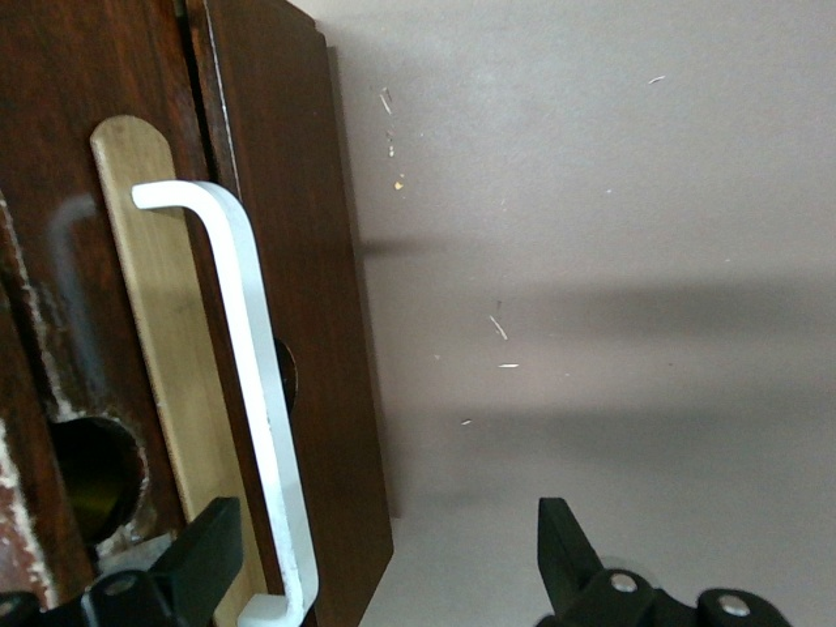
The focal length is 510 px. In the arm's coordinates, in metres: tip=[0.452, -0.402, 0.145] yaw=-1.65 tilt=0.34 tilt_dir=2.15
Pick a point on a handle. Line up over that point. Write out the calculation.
Handle: at (247, 354)
Where the gripper would land: (472, 351)
Offset right in the image ≈ -0.042 m
Offset up in the image ≈ 0.053 m
Image right, in the arm's axes = (cos(yaw), sin(yaw)) = (cos(-1.65), sin(-1.65)) = (-0.079, -0.997)
Image up, in the arm's axes = (-sin(yaw), cos(yaw)) = (0.997, -0.079)
Move = offset right × image right + offset up × image up = -0.042 × (-0.079, -0.997) + 0.053 × (0.997, -0.079) = (0.056, 0.038) m
Goal = tip + move = (0.452, -0.402) + (0.056, 0.038) = (0.508, -0.364) m
Length of the move = √(0.056² + 0.038²) = 0.068 m
Lined up before moving (within 0.02 m)? 0.068 ≥ 0.02, so no
